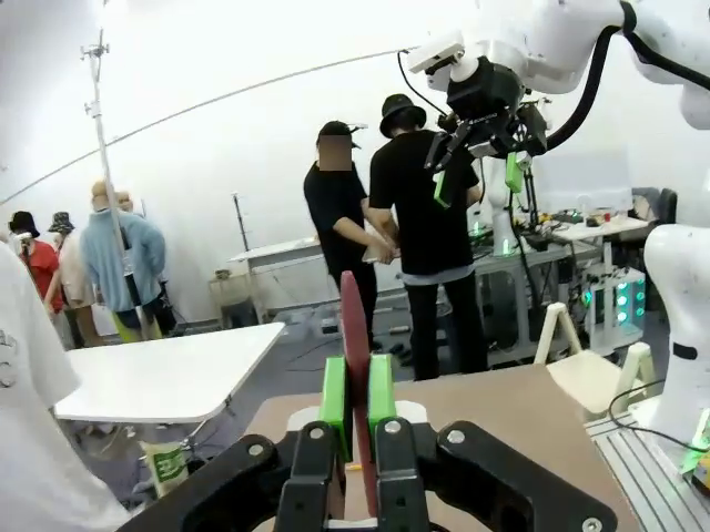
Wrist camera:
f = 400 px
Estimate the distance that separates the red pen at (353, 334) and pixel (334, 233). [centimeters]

about 213.8 centimeters

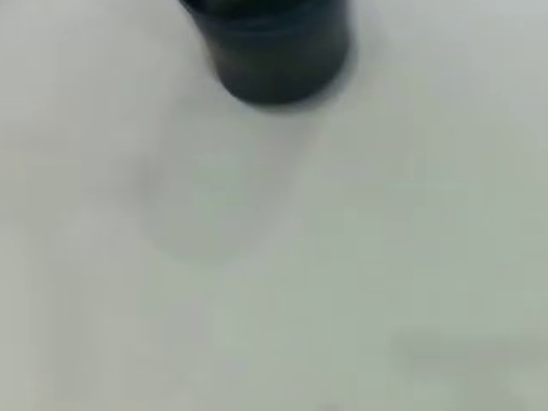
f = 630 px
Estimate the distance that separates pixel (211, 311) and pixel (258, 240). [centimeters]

about 4.5 centimeters

